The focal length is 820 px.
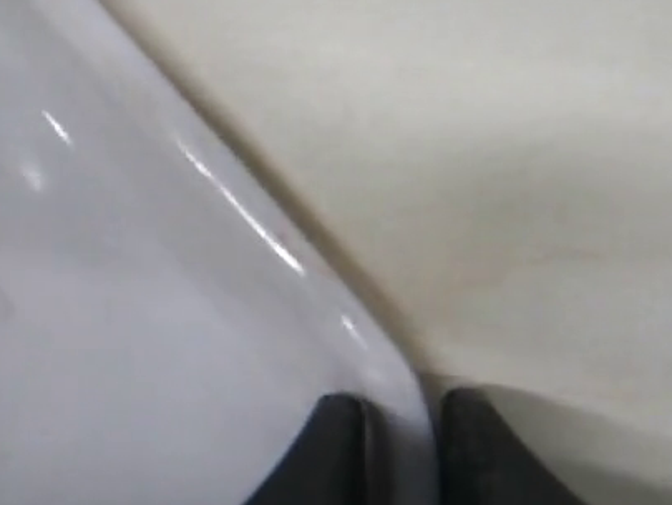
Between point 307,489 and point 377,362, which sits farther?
point 377,362

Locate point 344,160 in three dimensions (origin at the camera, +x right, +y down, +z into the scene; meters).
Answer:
(0.001, -0.014, 0.124)

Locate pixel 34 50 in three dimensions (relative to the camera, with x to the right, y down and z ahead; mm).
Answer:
(-46, -31, 128)

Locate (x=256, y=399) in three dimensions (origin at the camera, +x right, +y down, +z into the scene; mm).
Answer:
(-12, 23, 128)

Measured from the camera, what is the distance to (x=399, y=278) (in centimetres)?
12.4

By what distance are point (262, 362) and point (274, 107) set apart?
3.9 centimetres

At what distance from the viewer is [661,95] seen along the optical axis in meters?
0.116

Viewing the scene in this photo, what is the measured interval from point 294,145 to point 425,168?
2.0 cm

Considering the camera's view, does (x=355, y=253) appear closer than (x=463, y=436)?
No

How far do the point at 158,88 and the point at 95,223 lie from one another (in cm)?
2.3

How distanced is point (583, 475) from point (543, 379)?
0.051 feet

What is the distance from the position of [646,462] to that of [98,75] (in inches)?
3.95

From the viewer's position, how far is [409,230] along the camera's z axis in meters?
0.123

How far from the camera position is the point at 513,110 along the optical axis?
119 mm

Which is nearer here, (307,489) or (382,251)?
(307,489)

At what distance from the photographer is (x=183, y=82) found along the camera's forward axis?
5.04 inches

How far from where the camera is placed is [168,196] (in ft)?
0.416

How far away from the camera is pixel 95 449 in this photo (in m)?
0.134

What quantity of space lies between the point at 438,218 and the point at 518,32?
0.096 ft

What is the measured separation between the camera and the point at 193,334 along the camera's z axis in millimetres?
128

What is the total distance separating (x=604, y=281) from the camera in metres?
0.118
